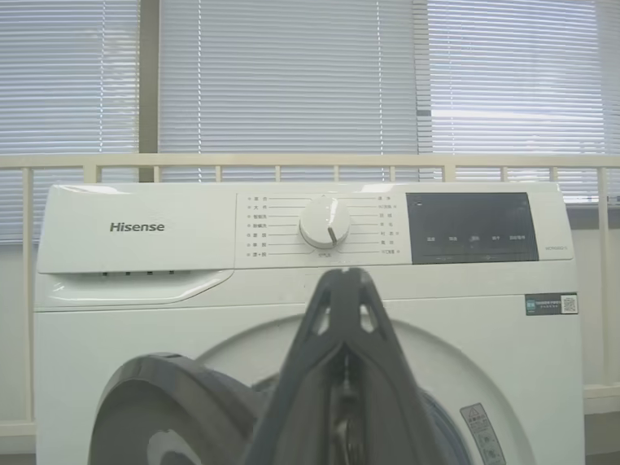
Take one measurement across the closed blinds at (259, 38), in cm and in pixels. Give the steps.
Actual size ≈ 85.2 cm
Endpoints: (160, 38), (412, 38)
Size in the image = 412 - 160 = 252 px
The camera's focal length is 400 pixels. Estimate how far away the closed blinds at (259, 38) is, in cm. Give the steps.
Distance = focal length · actual size / size in the image = 400 · 85.2 / 252 = 135.2 cm
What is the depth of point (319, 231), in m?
0.402
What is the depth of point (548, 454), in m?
0.413
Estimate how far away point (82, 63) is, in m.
1.260
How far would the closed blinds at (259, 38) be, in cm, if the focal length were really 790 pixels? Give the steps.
Distance = focal length · actual size / size in the image = 790 · 85.2 / 252 = 267.1 cm
